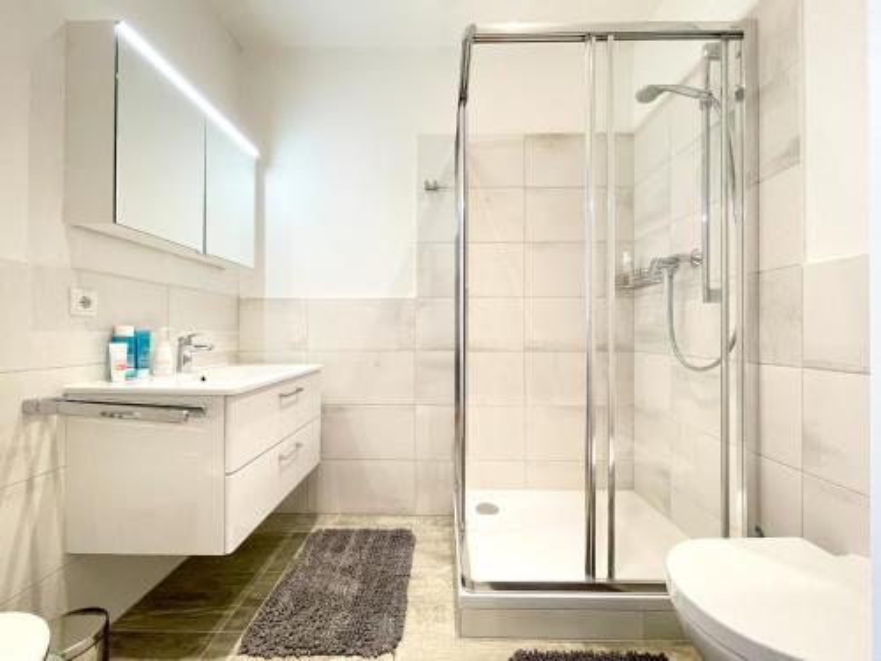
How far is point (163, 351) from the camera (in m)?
1.63
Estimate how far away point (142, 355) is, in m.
1.57
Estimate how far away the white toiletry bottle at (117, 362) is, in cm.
144.1
